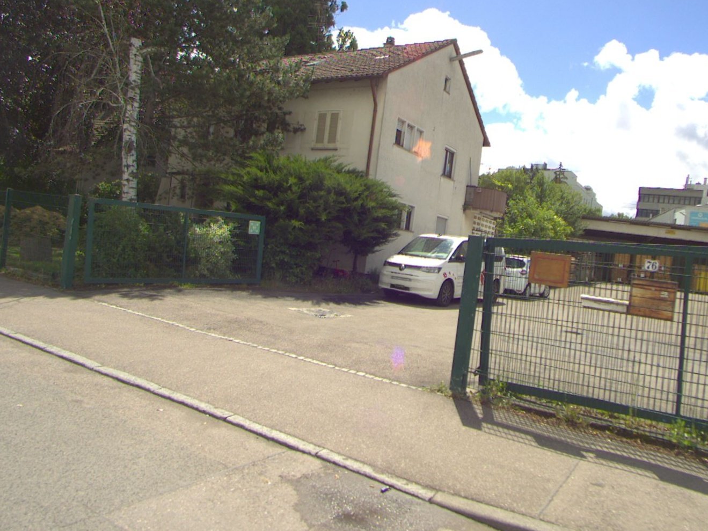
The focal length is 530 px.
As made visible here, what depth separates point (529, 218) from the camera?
2955 cm

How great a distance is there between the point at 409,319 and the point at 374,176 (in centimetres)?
769

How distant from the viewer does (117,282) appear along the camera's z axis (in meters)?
11.0

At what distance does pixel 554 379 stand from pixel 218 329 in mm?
4943

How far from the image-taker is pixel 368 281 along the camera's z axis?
15.8 meters

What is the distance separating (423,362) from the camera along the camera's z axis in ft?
23.2

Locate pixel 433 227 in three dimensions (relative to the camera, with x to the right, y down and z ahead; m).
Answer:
(3.26, -1.48, 21.26)

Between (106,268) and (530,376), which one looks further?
(106,268)

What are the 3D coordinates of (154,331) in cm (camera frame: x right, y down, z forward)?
(-284, 90, 777)

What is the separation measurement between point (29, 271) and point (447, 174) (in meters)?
15.7

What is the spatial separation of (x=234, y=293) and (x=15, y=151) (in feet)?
30.1

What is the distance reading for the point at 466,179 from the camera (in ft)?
76.3

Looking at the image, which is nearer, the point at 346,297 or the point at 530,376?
the point at 530,376

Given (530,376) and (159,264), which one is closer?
(530,376)

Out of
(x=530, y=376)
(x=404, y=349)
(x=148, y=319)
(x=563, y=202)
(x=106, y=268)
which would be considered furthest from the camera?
(x=563, y=202)

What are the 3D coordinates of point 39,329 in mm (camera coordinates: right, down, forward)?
(-4128, 813, 7278)

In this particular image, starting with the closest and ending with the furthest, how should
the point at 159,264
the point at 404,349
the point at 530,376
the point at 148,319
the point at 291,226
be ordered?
1. the point at 530,376
2. the point at 404,349
3. the point at 148,319
4. the point at 159,264
5. the point at 291,226

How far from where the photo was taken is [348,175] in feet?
50.3

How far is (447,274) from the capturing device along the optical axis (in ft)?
45.4

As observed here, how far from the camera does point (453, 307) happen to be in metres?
14.2

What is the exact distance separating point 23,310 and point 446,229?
16848mm

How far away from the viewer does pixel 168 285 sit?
38.3 feet

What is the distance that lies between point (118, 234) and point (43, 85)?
6.82 metres
